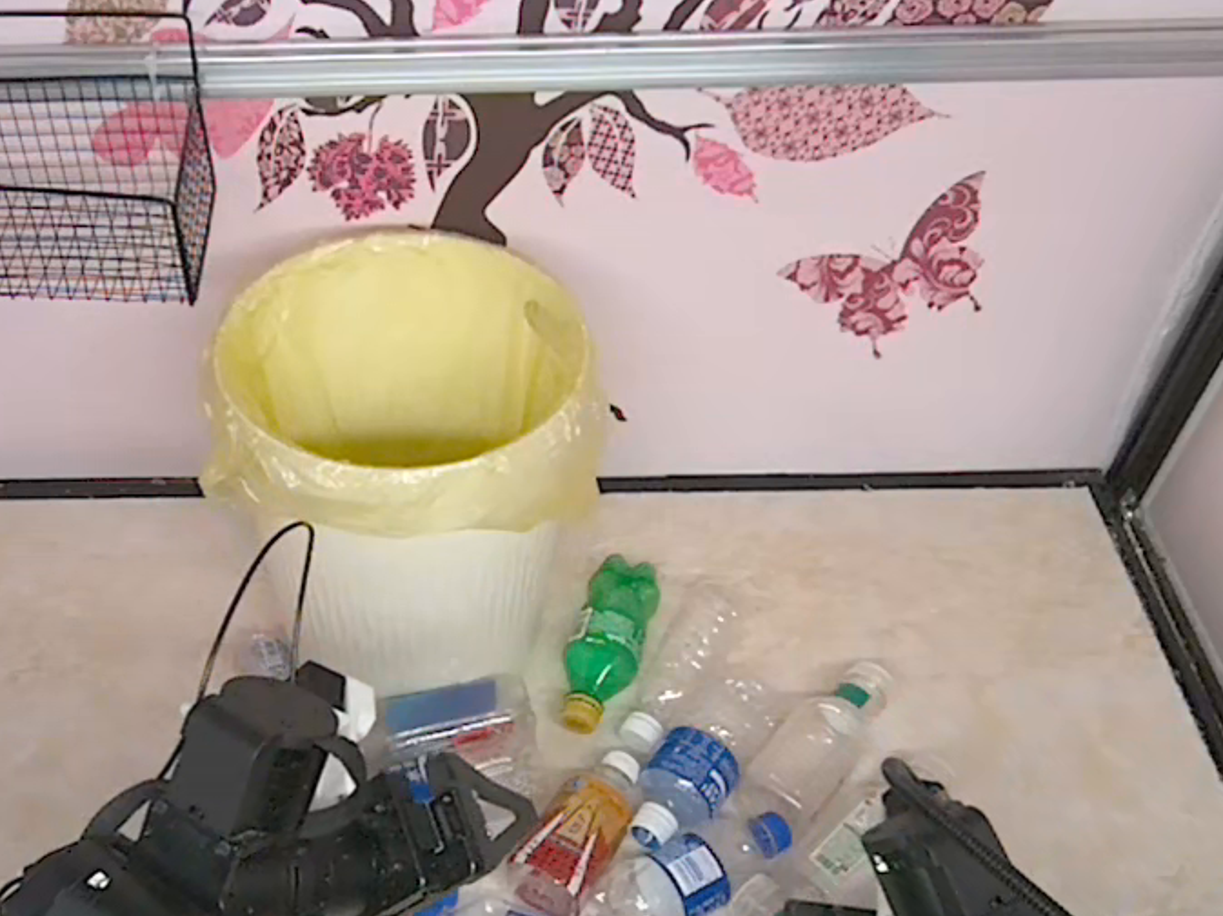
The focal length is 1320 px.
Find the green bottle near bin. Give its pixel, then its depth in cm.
(618, 600), 109.3 cm
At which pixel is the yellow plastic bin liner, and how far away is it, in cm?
(371, 384), 107.9 cm
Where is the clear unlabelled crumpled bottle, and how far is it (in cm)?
(696, 660), 104.7 cm
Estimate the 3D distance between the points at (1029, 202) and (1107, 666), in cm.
39.2
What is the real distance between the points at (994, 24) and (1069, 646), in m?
0.501
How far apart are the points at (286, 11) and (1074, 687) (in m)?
0.817
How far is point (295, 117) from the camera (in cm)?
100.2
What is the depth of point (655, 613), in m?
1.105
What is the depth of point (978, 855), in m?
0.637
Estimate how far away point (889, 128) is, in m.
1.024
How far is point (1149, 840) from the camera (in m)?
1.006
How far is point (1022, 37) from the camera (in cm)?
95.4
